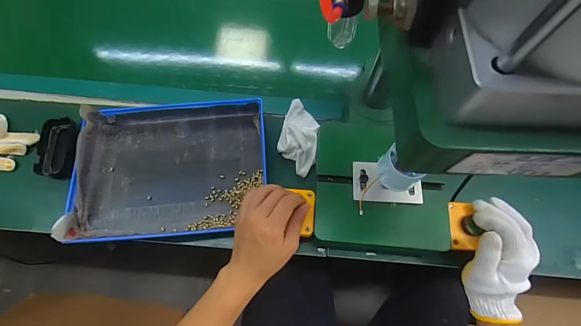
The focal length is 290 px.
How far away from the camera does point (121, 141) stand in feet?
1.803

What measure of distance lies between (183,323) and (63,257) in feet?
2.857

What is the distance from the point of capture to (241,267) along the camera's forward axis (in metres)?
0.383

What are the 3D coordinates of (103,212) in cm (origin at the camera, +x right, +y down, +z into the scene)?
(-31.7, 8.3, 49.8)

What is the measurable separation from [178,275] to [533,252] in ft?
3.402

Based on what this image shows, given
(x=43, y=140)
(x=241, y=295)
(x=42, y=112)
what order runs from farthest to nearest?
(x=42, y=112) > (x=43, y=140) > (x=241, y=295)

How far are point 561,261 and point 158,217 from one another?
665mm

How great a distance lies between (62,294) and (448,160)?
4.068 feet

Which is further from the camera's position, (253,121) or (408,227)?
(253,121)

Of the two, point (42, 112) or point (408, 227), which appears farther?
point (42, 112)

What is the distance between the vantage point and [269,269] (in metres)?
0.388

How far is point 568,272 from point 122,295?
3.987 ft

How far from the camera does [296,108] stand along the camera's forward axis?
56.6cm

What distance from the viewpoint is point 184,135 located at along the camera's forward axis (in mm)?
549

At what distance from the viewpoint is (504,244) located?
0.381 meters

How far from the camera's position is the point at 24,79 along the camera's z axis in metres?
0.831

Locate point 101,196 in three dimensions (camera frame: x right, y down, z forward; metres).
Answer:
(-0.328, 0.058, 0.510)

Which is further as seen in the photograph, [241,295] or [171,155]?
[171,155]

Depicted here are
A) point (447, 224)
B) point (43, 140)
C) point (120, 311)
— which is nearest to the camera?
point (447, 224)

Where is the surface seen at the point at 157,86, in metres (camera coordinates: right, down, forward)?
(-0.280, -0.162, 0.622)

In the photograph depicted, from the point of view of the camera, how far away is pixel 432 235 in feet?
1.390

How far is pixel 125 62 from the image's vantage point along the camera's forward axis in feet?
2.070

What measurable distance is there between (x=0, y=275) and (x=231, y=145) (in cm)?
136.6
